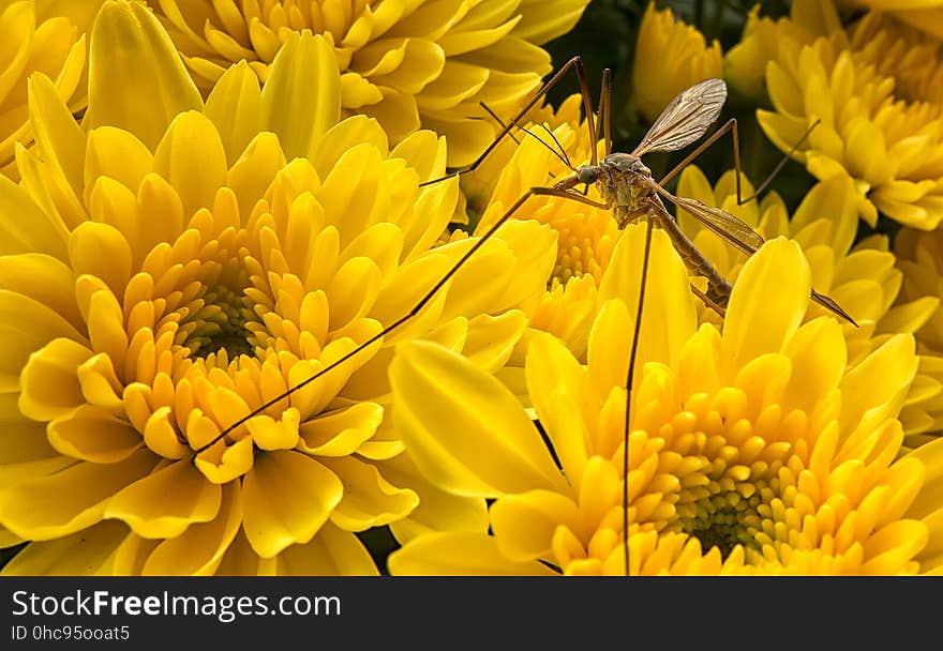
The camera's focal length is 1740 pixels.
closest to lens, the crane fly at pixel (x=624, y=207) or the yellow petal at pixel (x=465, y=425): The yellow petal.
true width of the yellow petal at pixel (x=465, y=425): 1 centimetre.
